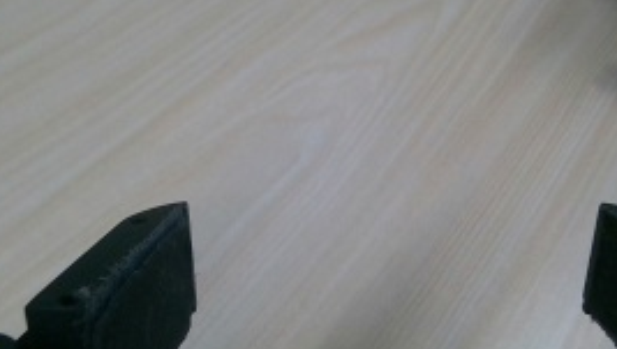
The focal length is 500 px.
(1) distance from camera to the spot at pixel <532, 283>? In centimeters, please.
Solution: The camera is 18.4 cm from the spot at pixel <532, 283>.
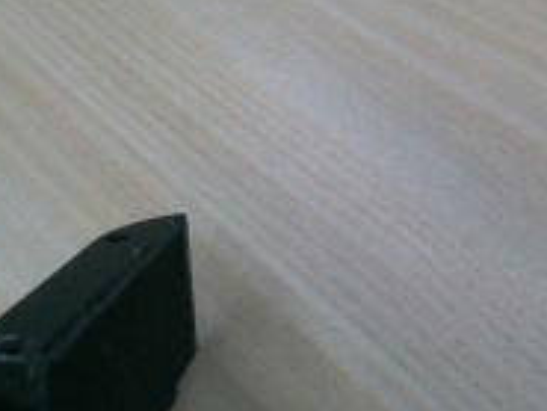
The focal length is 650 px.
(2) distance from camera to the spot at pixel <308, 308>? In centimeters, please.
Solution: The camera is 10.7 cm from the spot at pixel <308, 308>.
